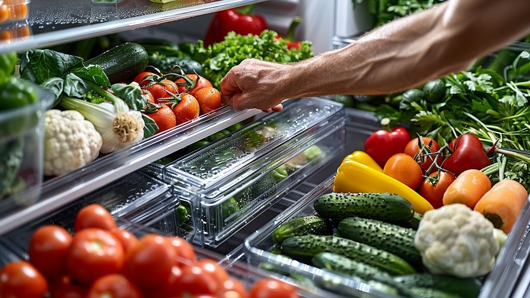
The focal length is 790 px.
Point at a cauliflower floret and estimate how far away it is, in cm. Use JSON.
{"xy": [456, 241], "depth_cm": 78.3}
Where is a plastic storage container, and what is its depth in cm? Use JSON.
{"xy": [254, 166], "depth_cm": 96.2}
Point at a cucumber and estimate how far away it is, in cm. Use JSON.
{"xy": [345, 250], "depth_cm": 83.9}
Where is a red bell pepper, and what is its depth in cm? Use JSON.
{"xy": [234, 24], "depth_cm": 127.8}
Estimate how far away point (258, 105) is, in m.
1.001
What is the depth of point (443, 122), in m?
1.105
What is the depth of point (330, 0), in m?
1.284
